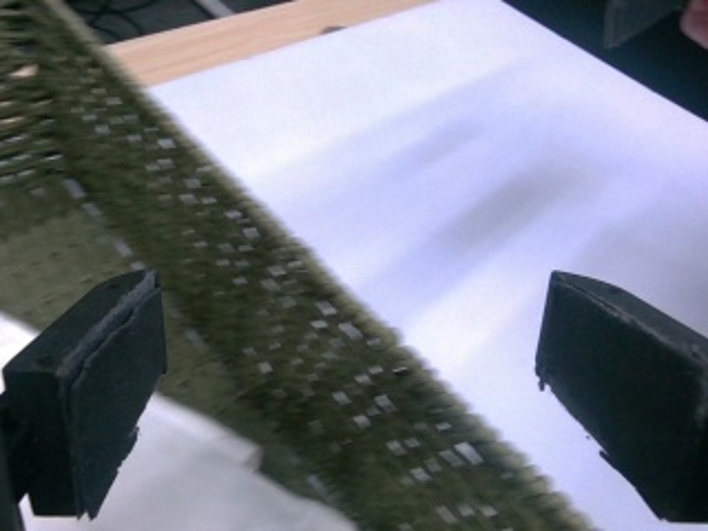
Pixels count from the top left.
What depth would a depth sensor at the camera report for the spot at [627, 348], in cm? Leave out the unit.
7.8

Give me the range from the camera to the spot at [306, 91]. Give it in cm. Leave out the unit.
41.3

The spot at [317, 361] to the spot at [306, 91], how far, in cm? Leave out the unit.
30.3

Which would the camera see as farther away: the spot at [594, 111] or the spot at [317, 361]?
spot at [594, 111]

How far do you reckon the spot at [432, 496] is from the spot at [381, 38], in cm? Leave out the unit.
46.1

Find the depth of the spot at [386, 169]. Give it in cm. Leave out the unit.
37.8

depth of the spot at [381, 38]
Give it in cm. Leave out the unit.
50.2

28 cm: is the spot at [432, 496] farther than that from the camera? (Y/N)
N

